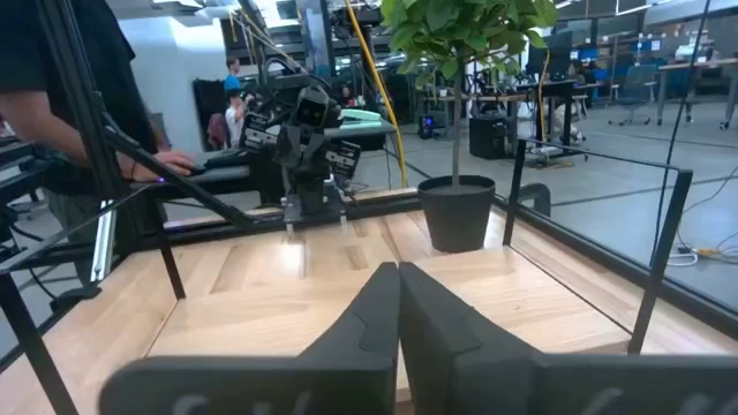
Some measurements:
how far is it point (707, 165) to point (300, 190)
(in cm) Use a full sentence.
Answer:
Between point (707, 165) and point (300, 190), the distance is 437.6 centimetres.
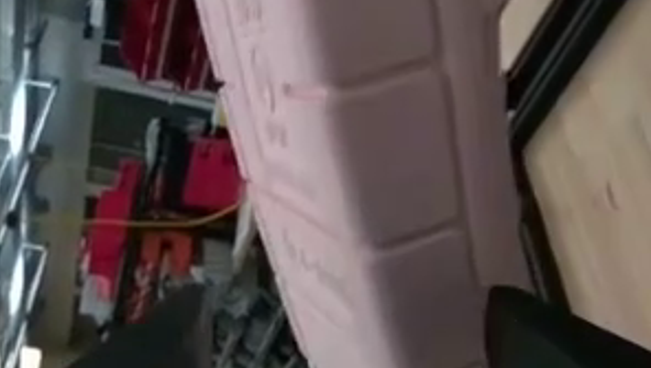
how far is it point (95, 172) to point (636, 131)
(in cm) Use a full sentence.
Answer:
Between point (95, 172) and point (636, 131), the distance is 457.5 centimetres.
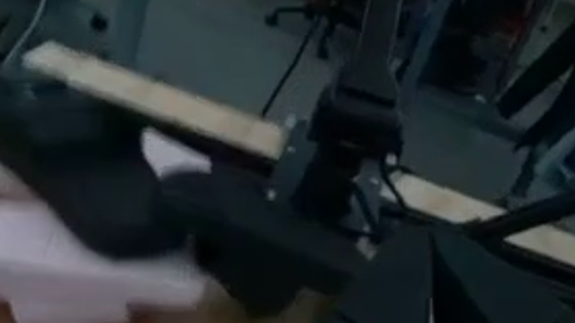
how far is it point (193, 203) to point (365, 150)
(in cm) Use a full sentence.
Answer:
Between point (193, 203) and point (365, 150), the distance is 25.1 centimetres.
